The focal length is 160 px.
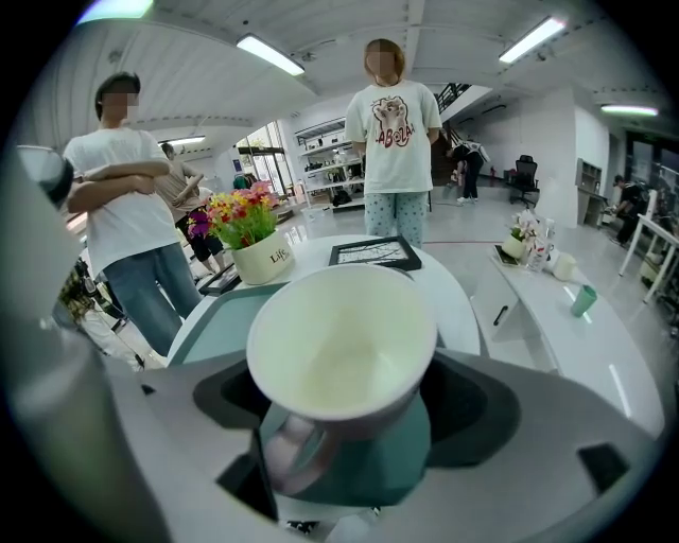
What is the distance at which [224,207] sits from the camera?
0.218m

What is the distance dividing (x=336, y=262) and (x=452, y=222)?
233.2 centimetres

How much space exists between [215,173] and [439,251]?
5.466 metres

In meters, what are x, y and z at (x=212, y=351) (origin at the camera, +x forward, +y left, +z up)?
(0.163, 0.171, -0.108)

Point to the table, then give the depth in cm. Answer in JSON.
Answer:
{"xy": [452, 304], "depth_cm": 16.2}

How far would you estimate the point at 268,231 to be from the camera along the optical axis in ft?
0.979

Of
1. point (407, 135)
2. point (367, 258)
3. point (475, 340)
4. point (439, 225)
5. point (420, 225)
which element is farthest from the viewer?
point (439, 225)

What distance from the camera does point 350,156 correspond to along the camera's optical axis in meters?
2.726

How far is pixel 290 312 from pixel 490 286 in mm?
908

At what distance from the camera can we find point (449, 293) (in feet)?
0.585

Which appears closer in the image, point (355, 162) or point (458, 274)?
point (458, 274)

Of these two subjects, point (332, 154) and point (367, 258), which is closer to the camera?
point (367, 258)

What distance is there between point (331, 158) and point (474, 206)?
2982 millimetres

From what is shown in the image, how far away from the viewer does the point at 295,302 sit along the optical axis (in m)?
0.079

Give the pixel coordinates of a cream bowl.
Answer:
[343,350]

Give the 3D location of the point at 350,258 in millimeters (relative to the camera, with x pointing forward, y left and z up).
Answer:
(288, -14, 20)

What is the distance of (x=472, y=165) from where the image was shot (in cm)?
227.0

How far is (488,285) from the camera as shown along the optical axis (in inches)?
24.67

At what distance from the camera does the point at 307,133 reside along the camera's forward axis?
8.850ft
